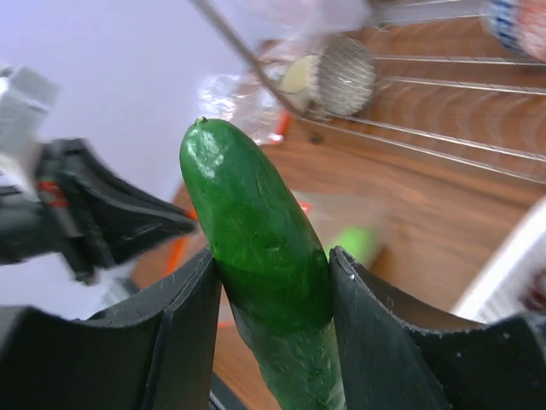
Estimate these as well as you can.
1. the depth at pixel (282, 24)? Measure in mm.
791
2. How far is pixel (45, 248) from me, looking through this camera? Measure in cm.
24.4
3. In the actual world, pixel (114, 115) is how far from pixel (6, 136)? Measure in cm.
59.7
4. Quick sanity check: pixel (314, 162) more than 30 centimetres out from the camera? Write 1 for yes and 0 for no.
1
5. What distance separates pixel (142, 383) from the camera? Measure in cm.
6.0
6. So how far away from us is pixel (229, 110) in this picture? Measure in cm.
83.4
